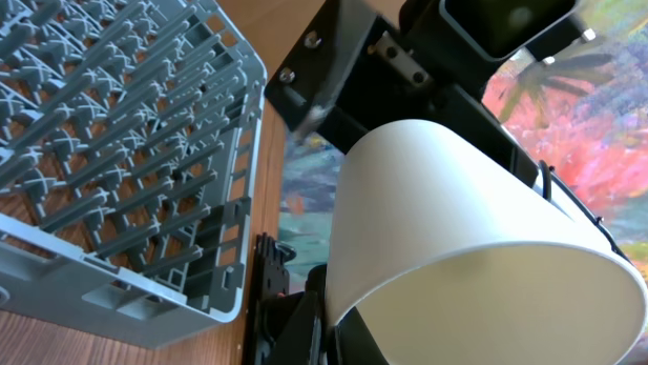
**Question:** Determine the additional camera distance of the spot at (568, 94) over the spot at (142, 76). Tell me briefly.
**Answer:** Estimated 39.4 centimetres.

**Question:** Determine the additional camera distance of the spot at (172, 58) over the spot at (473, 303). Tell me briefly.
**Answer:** Estimated 42.9 centimetres.

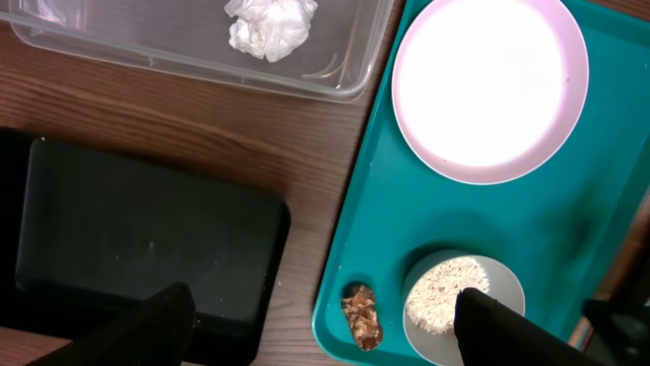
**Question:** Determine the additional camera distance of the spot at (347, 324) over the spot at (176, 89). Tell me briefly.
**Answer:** Estimated 5.3 centimetres.

